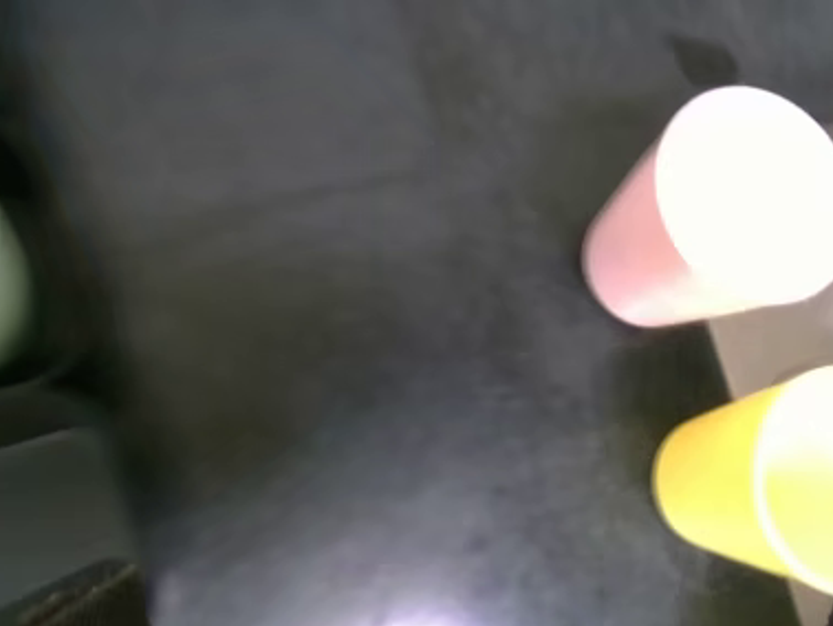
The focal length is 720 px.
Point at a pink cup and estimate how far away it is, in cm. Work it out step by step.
Pixel: (719, 239)
Edges: (694, 100), (734, 312)
Size in the image = sqrt((734 - 694)**2 + (312 - 100)**2) = 216 px
Physical size ~ 7.7 cm
Depth = focal length * physical size / size in the image = 720 * 7.7 / 216 = 25.7 cm
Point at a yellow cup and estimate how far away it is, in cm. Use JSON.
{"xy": [798, 475], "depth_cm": 28.4}
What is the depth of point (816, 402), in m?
0.26
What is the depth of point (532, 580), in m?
0.30
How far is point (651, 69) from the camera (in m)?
0.37
